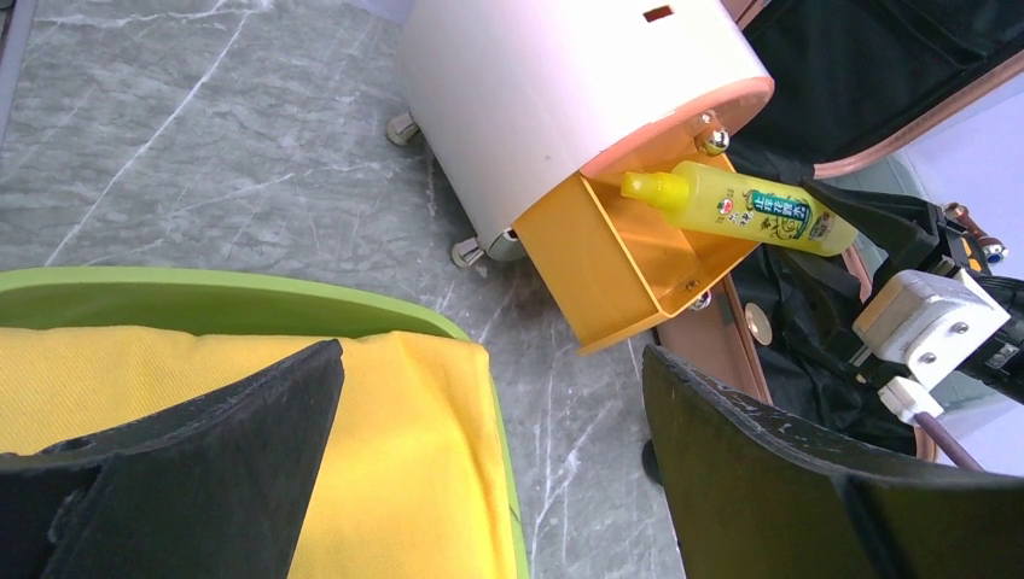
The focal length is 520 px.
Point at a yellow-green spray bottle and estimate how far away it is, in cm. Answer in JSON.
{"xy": [716, 202], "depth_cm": 33.7}
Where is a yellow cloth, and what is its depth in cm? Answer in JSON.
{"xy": [407, 515], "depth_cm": 26.8}
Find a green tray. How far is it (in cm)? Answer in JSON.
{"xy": [201, 302], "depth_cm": 25.7}
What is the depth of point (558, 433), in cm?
45.2
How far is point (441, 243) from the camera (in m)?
0.455
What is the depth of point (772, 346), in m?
0.719
